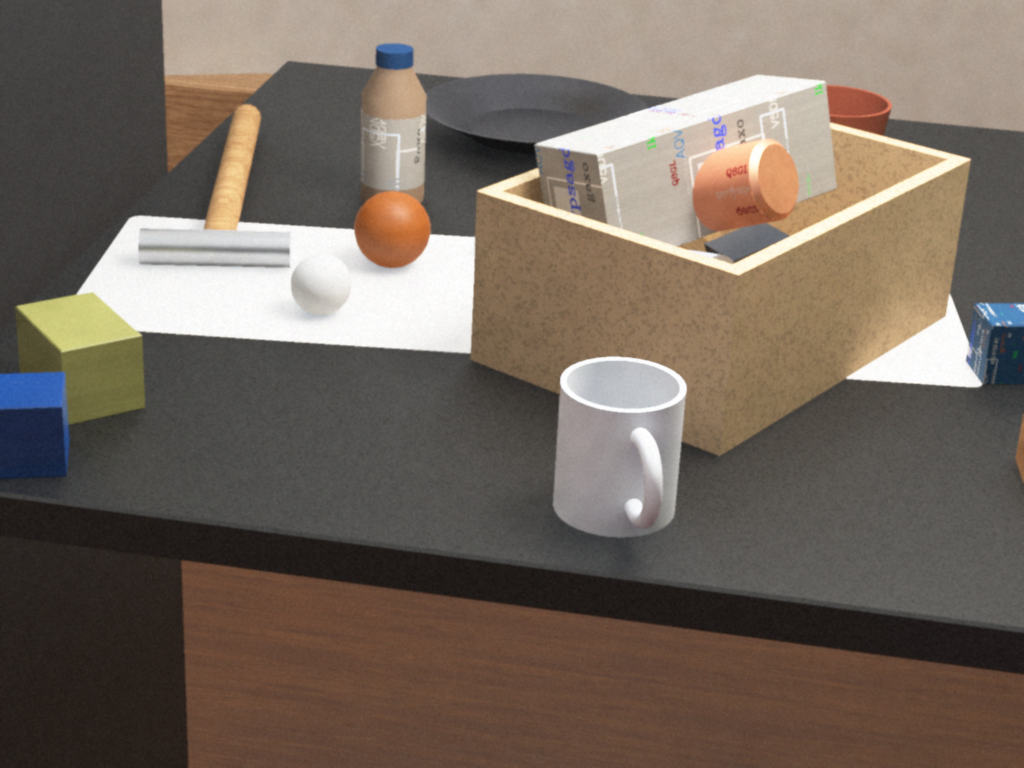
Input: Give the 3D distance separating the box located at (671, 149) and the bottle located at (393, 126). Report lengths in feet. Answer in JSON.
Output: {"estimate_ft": 1.2}
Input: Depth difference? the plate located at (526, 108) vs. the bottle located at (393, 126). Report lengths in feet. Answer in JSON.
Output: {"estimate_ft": 0.9}
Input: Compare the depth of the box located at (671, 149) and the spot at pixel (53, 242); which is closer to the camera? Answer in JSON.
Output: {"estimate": "box located at (671, 149)"}
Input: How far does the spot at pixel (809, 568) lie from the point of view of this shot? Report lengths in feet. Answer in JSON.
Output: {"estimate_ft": 3.5}
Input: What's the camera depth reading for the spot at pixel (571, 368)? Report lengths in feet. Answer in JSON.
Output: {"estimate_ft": 3.6}
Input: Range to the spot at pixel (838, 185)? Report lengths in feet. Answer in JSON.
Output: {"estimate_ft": 4.6}
